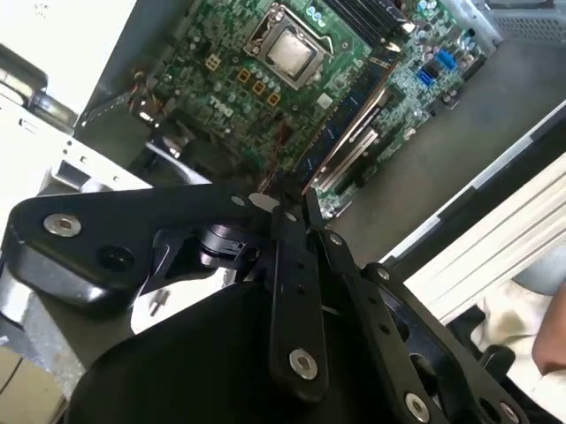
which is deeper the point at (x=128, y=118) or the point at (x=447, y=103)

It's the point at (x=447, y=103).

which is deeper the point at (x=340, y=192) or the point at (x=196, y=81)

It's the point at (x=340, y=192).

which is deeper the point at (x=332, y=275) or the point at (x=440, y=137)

It's the point at (x=440, y=137).

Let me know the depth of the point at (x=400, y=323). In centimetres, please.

It's 10.2 centimeters away.

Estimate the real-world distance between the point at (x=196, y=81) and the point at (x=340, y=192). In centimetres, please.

roughly 19.8 centimeters

